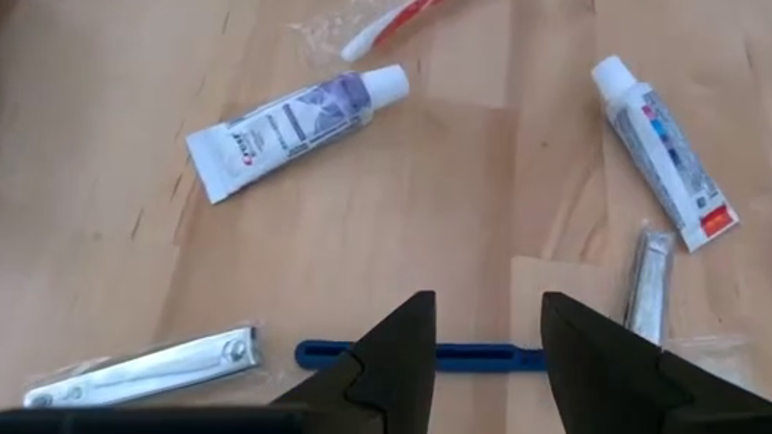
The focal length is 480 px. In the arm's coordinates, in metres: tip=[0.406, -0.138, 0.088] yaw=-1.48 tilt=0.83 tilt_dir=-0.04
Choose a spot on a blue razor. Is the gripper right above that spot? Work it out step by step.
Blue razor: at (474, 358)
Spot straight below the gripper: (442, 383)
Offset right in the image ≈ 0.012 m
Offset up in the image ≈ 0.009 m
Image right, in the arm's axes = (cos(yaw), sin(yaw)) = (cos(-1.48), sin(-1.48)) = (0.091, -0.996)
Image up, in the arm's axes = (-sin(yaw), cos(yaw)) = (0.996, 0.091)
Move = offset right × image right + offset up × image up = 0.012 × (0.091, -0.996) + 0.009 × (0.996, 0.091) = (0.010, -0.011) m
Goal = tip + move = (0.406, -0.138) + (0.010, -0.011) = (0.416, -0.149) m
Length of the move = √(0.010² + (-0.011)²) = 0.015 m
Lined up (within 0.02 m)? 0.015 < 0.02, so yes
